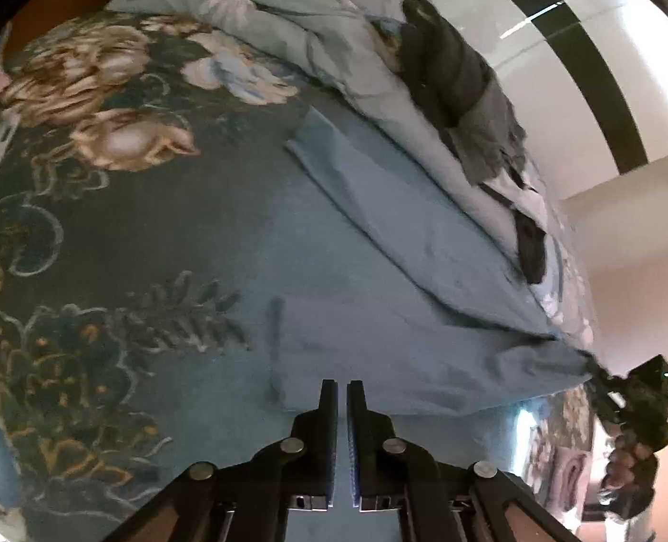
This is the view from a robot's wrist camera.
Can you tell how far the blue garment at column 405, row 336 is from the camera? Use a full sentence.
From the viewpoint of this photo, the blue garment at column 405, row 336 is 30.4 cm away.
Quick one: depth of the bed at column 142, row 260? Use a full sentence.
Seen from the camera, the bed at column 142, row 260 lies at a depth of 18.7 cm.
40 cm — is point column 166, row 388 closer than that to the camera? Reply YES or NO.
YES
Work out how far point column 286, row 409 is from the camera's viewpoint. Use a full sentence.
Looking through the camera, point column 286, row 409 is about 20.8 cm away.
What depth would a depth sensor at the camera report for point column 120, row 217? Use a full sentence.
From the lens, point column 120, row 217 is about 18.7 cm away.
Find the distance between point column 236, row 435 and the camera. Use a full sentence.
By my estimate, point column 236, row 435 is 17.9 cm from the camera.
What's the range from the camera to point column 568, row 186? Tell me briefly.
The depth of point column 568, row 186 is 138.9 cm.
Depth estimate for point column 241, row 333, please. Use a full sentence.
Looking through the camera, point column 241, row 333 is about 21.1 cm away.
